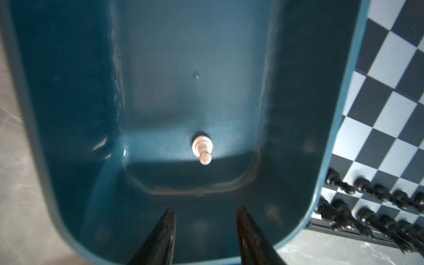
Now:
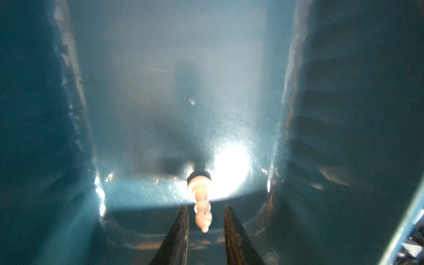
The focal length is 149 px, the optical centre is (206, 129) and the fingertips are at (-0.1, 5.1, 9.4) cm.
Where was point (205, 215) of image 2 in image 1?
[206, 154]
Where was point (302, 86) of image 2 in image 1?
[277, 65]
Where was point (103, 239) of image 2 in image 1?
[125, 181]
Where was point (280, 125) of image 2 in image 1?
[262, 97]
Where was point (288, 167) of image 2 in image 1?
[269, 129]
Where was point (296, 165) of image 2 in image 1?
[274, 126]
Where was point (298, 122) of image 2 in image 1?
[275, 93]
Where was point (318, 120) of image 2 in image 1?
[287, 88]
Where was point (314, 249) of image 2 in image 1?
[286, 182]
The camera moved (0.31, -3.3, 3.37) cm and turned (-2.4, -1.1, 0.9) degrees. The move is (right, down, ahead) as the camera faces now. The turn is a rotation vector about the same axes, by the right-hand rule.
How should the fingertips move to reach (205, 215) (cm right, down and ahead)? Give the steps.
Match in image 1: (206, 154)
Lens distortion: small
Corrected for the turn = (206, 154) rotated by (2.4, 1.1, -0.9) degrees = (209, 148)
Shift in y = 148 - 215 = -67 px
Pixels from centre = 148 - 129 = 19 px
Depth = (focal length * move down - pixels from centre * move ahead) / shift = (149 * (-3.3) - 19 * 3.37) / (-67) = (-491.7 - 64.03) / (-67) = -555.73 / (-67) = 8.3 cm
Right of the camera: about -0.1 cm
Down from the camera: about 4.5 cm
From the fingertips = (right, down, depth) - fingertips = (-0.1, 4.5, 8.3) - (-0.1, 5.1, 9.4) = (0.0, -0.6, -1.1) cm
Would the fingertips close on that exact spot? maybe
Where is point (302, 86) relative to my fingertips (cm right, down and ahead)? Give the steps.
Match in image 1: (277, 65)
Lens distortion: small, but non-square pixels can throw off triangulation
Estimated depth: about 9.4 cm
Right of the camera = (x - centre x) * depth / focal length = (302 - 206) * 9.4 / 149 = 6.1 cm
Down from the camera = (y - centre y) * depth / focal length = (86 - 129) * 9.4 / 149 = -2.7 cm
From the fingertips = (right, down, depth) - fingertips = (6.1, -2.7, 9.4) - (-0.1, 5.1, 9.4) = (6.2, -7.8, 0.0) cm
Would the fingertips close on that exact spot? no
